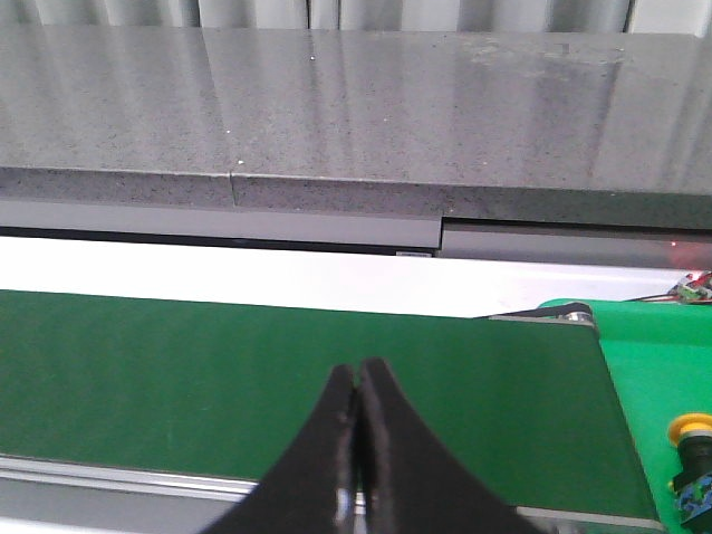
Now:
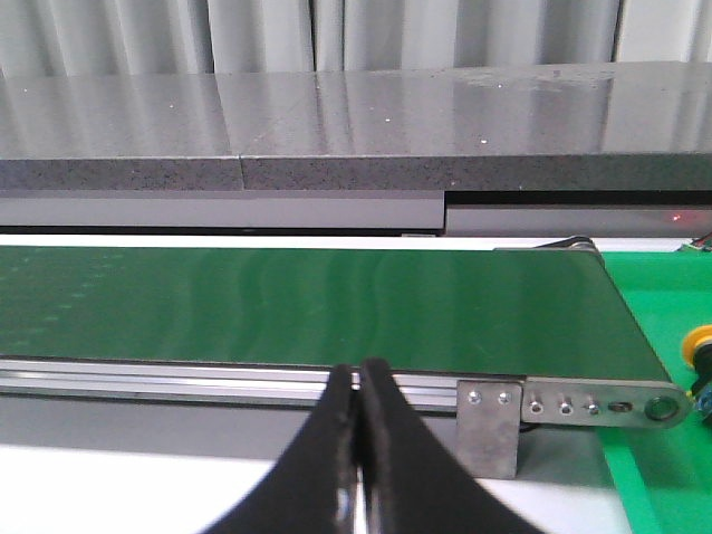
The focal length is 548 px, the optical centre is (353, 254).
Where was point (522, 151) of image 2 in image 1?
[525, 180]
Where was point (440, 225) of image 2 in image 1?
[436, 244]
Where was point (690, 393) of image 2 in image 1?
[671, 486]
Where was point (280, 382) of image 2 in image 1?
hidden
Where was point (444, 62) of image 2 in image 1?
[448, 21]
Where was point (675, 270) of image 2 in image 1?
[668, 324]
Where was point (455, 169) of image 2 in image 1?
[455, 197]
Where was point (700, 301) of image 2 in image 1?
[689, 356]
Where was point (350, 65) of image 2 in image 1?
[348, 20]
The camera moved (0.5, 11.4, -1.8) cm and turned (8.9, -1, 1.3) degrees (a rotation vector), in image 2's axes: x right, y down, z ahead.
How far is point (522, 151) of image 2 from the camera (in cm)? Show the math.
Same point in image 1: (525, 180)
Lens distortion: small
Corrected for the turn = (525, 180) rotated by (-8.9, 1, -1.3) degrees = (533, 261)
Parallax in y = 261 - 151 = 110 px
Pixels from centre = 261 - 254 = 7 px
Depth = (focal length · move down - pixels from centre · move ahead) / parallax = (548 · 11.4 - 7 · (-1.8)) / 110 = (6247.2 - (-12.6)) / 110 = 6259.8 / 110 = 56.9 cm
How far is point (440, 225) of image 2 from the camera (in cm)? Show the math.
Same point in image 1: (436, 244)
Lens distortion: small
Corrected for the turn = (436, 244) rotated by (-8.9, 1, -1.3) degrees = (447, 328)
Parallax in y = 328 - 225 = 103 px
Pixels from centre = 328 - 254 = 74 px
Depth = (focal length · move down - pixels from centre · move ahead) / parallax = (548 · 11.4 - 74 · (-1.8)) / 103 = (6247.2 - (-133.2)) / 103 = 6380.4 / 103 = 61.9 cm
